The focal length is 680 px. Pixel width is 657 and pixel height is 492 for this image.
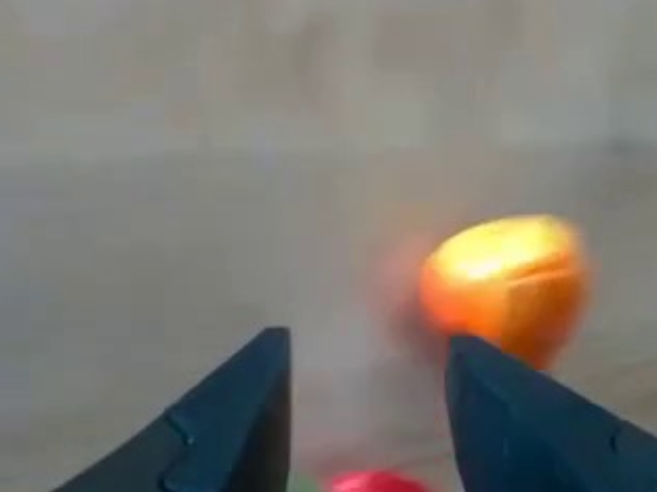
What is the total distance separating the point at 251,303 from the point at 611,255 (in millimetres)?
96

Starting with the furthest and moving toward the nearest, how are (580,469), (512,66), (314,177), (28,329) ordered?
(512,66) → (314,177) → (28,329) → (580,469)

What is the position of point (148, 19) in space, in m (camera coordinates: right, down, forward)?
(-0.035, -0.044, 0.131)

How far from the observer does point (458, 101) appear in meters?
0.159

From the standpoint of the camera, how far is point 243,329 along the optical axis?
136mm

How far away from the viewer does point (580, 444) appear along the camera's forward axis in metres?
0.069

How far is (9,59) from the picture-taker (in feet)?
0.395

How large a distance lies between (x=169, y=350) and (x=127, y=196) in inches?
1.19

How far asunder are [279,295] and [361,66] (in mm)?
53

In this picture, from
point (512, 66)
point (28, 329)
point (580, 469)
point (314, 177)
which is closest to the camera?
point (580, 469)

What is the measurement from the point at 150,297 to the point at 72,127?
3.5cm

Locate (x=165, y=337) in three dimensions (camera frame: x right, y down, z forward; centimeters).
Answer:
(-3.1, 1.8, 12.9)

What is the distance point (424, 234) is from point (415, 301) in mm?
15

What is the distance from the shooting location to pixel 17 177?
12.0 cm

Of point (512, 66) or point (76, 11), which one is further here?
point (512, 66)

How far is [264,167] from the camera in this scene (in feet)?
0.457

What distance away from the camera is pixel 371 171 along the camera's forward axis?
0.149 meters

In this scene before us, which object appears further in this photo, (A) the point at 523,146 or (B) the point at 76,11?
(A) the point at 523,146

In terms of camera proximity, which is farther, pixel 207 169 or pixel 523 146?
pixel 523 146

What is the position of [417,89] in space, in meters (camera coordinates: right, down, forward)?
(0.020, -0.035, 0.155)

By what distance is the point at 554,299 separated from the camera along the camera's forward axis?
0.132m

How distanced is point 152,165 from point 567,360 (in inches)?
4.28

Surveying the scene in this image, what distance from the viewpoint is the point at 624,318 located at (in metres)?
0.176
